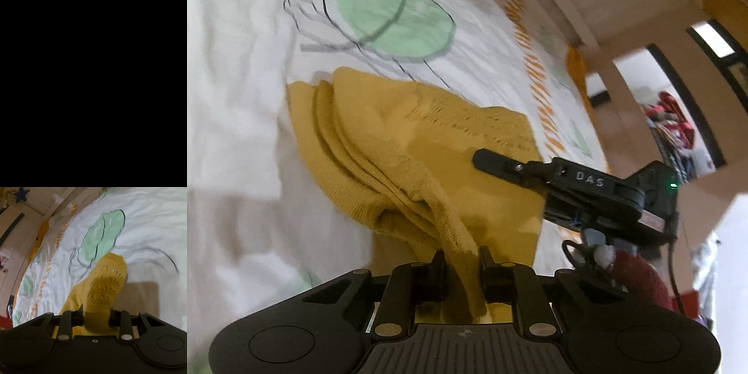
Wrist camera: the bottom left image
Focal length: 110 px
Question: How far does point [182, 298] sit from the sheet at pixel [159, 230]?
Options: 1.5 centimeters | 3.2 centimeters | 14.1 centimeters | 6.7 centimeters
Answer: 14.1 centimeters

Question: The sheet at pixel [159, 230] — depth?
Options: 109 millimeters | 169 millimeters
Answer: 169 millimeters

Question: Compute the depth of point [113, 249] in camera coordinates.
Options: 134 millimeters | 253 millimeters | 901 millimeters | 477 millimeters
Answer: 253 millimeters

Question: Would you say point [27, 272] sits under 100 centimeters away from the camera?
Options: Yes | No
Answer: Yes

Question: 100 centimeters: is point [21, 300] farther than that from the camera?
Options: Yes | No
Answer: No

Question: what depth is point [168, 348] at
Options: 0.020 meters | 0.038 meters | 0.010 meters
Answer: 0.038 meters

